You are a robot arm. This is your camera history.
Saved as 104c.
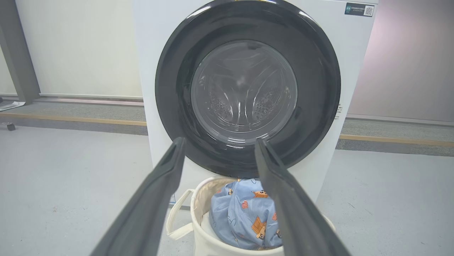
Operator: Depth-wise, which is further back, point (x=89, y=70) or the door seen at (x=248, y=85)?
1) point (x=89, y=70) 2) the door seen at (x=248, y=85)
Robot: 1) point (x=89, y=70)
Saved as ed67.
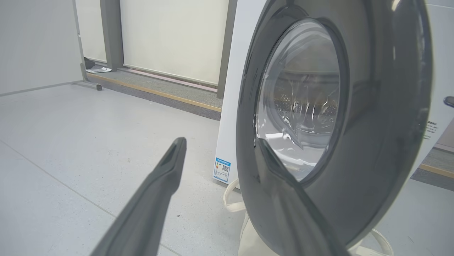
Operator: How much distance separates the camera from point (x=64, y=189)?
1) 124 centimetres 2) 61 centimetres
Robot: 2) 61 centimetres
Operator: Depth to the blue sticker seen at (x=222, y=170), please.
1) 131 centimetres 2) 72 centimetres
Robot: 2) 72 centimetres
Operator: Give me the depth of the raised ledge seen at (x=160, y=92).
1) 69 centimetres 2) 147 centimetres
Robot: 2) 147 centimetres
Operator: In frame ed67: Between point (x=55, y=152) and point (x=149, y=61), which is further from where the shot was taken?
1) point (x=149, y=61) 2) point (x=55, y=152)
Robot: 1) point (x=149, y=61)
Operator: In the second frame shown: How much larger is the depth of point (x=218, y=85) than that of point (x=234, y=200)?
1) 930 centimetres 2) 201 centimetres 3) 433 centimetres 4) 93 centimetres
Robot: 4) 93 centimetres
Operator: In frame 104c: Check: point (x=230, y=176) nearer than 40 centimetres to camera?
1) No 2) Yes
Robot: 1) No
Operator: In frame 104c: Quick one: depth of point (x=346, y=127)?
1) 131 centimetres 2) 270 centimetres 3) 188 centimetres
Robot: 1) 131 centimetres
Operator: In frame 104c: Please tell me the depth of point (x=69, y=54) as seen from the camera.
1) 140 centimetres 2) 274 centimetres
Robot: 1) 140 centimetres
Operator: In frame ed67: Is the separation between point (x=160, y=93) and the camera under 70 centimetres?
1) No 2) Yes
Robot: 1) No
